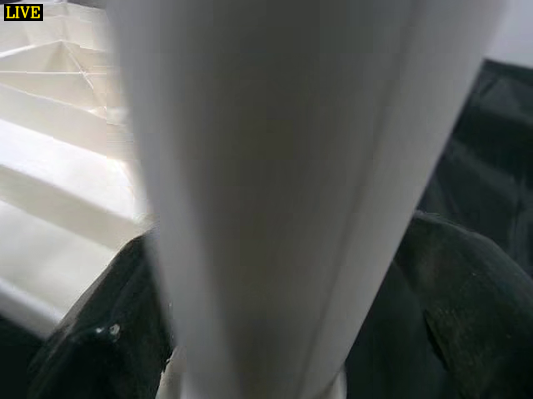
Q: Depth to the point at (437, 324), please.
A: 0.069m.
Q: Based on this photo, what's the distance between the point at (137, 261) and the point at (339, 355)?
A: 0.048m.
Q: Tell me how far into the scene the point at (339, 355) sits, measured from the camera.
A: 0.075m.
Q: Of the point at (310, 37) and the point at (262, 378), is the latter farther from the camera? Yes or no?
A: Yes.
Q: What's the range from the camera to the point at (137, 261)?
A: 0.065m.
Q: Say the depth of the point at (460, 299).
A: 0.065m.
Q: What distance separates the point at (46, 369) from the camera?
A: 0.053m.
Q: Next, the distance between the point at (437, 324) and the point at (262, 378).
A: 0.037m.
